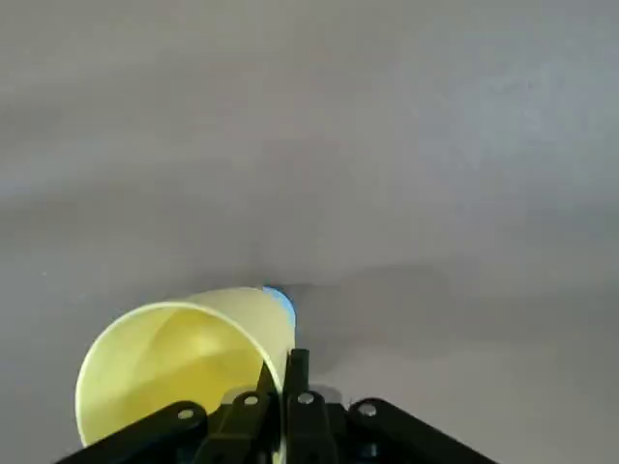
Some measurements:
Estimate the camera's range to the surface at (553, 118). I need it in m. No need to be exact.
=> 0.29 m.
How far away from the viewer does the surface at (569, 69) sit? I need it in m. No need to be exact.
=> 0.28 m.
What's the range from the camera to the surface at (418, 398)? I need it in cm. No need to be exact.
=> 32 cm.
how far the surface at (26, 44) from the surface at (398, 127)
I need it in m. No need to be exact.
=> 0.34 m.
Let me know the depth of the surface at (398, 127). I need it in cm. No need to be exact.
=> 30 cm.
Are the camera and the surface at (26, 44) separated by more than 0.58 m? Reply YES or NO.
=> NO.
